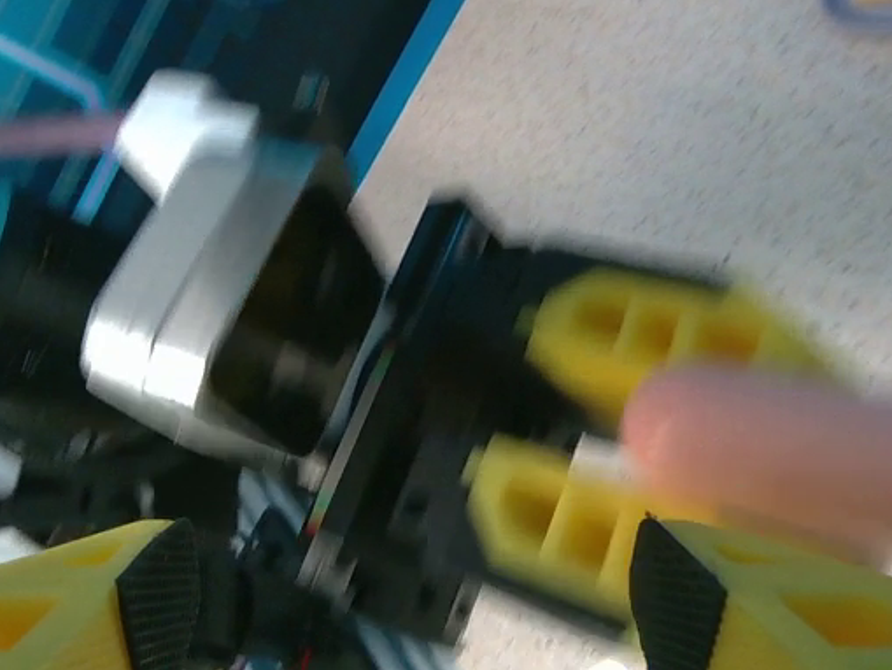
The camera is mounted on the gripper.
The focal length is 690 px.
Input: What is the distance between the camera and the pink case seen at (x=794, y=449)? [meters]
Output: 0.093
Input: How much left-right adjustment before the fingers are lined up with the pink case seen at (x=794, y=449)? [meters] Use signs: + is right.
Output: 0.052
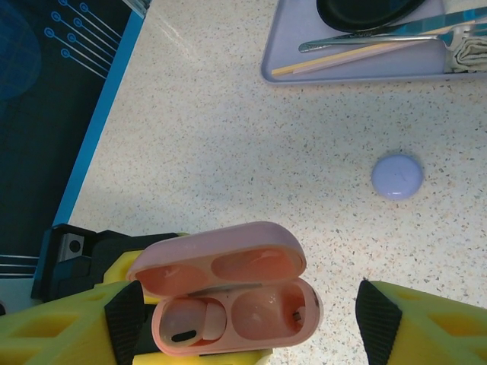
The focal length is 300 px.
Input: What is the distance between the camera and the salmon-pink charging case seen at (x=236, y=315)? [meters]
Output: 0.099
Input: How much left-right adjustment before the fingers are lined up with the closed lilac case seen at (x=396, y=176)? [meters] Use signs: + is right.
Output: 0.155
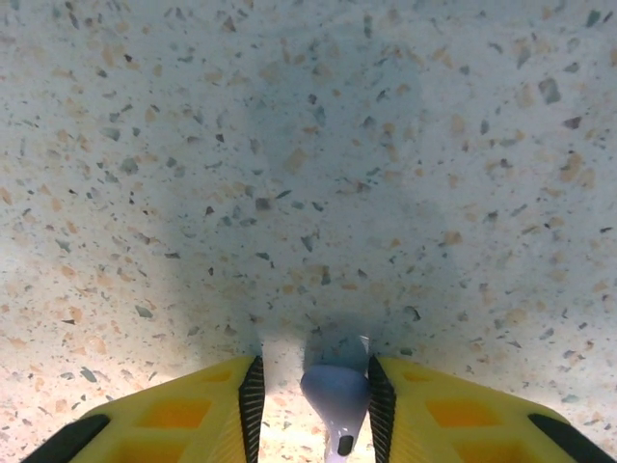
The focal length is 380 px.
Input: What is the distance between the camera and the lilac earbud seen at (x=335, y=395)? [meters]
Output: 0.084
Input: How much left-right adjustment before the fingers are lined up with the lilac earbud seen at (x=335, y=395)? [meters] Count right as positive.
Output: 0.004
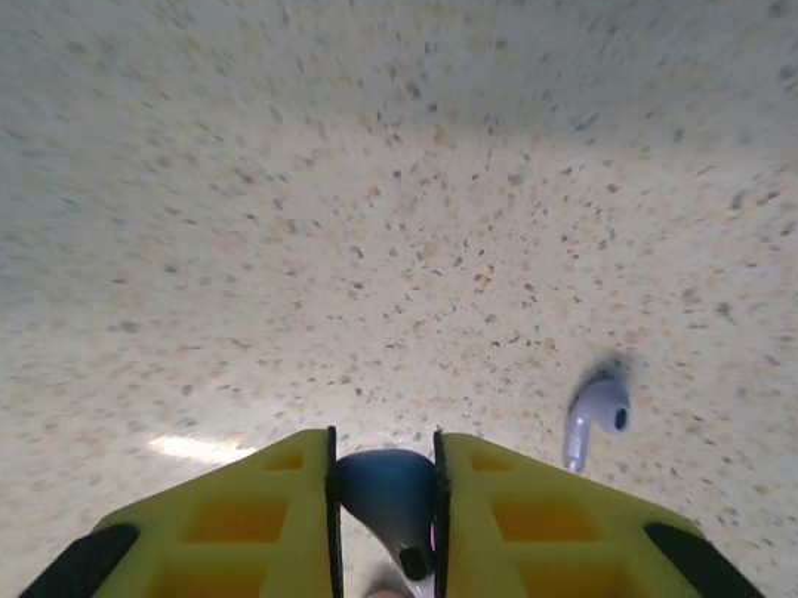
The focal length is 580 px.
Input: What is the distance between the camera and the lilac earbud seen at (x=390, y=502)? [meters]
Output: 0.082
